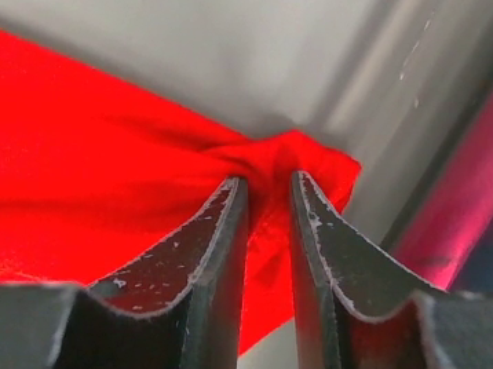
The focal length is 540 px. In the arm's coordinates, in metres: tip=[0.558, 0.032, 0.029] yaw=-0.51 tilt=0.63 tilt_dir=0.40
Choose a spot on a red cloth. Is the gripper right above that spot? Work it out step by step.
Red cloth: at (0, 160)
Where the gripper would land: (265, 177)
Error right in the picture ≈ -0.065 m
Error up in the picture ≈ 0.015 m
Picture right, in the arm's axes = (cos(yaw), sin(yaw)) = (cos(-0.51), sin(-0.51)) = (0.873, -0.488)
Picture up, in the arm's axes = (-sin(yaw), cos(yaw)) = (0.488, 0.873)
Move = error right * picture right + error up * picture up = -0.065 * (0.873, -0.488) + 0.015 * (0.488, 0.873) = (-0.049, 0.045) m
Goal = tip + move = (0.558, 0.032) + (-0.049, 0.045) = (0.509, 0.077) m
Length of the move = sqrt((-0.049)^2 + 0.045^2) = 0.067 m
Lined up (within 0.02 m)? 0.067 >= 0.02, so no
